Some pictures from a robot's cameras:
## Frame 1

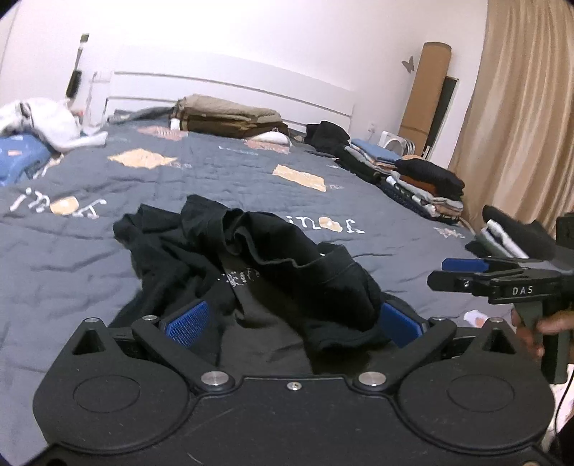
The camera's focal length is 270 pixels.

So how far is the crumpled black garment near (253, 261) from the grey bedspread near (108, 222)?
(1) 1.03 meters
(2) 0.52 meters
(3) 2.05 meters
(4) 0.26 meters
4

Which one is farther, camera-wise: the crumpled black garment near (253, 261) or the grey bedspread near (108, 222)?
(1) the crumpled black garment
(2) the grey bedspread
2

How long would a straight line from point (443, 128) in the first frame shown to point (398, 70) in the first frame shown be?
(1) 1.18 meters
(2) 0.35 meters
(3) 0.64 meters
3

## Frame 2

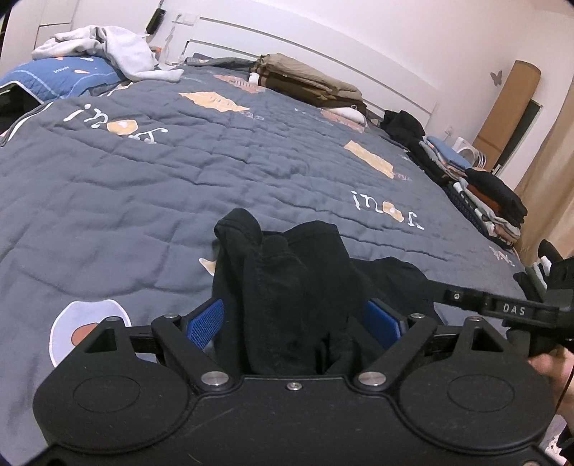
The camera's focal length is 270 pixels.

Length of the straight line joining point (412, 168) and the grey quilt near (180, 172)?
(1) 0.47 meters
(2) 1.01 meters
2

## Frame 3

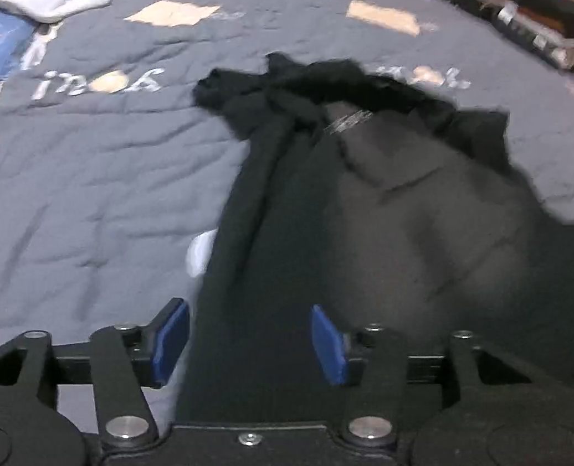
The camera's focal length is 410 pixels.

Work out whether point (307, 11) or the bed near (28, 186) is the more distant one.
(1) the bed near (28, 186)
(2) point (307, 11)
2

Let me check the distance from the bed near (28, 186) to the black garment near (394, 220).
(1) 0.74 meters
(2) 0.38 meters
2

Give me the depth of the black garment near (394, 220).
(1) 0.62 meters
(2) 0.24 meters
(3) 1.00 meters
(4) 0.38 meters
4

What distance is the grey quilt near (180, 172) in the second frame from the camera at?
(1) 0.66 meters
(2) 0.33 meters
2

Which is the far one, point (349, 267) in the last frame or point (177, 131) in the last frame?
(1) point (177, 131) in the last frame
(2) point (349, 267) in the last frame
1

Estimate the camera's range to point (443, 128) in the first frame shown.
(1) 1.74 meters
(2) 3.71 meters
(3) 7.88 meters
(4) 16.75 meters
1

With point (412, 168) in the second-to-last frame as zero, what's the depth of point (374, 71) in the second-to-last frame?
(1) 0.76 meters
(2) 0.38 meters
2

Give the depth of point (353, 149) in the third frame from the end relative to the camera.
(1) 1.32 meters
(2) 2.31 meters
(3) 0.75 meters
1

